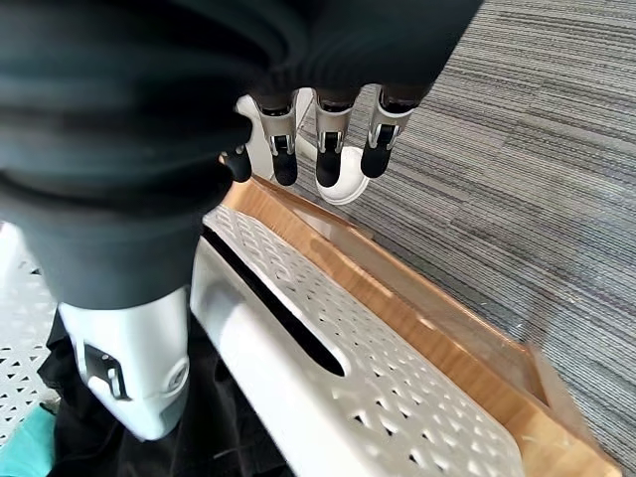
Which has the lower depth value, point [484, 27] or point [33, 324]?
(a) point [484, 27]
(b) point [33, 324]
-> b
How far is point [489, 163] from where the picture was taken?
(a) 0.553 meters
(b) 1.012 meters
-> a
What's the z-distance of point [487, 138] from the camera?
(a) 0.916 meters
(b) 0.562 meters
-> b
Measured from the camera, is point [608, 232] farther than point [139, 295]?
(a) Yes
(b) No
-> a
Checking: how far is point [542, 133] from my camera right now?
(a) 1.129 meters
(b) 0.516 meters
-> b
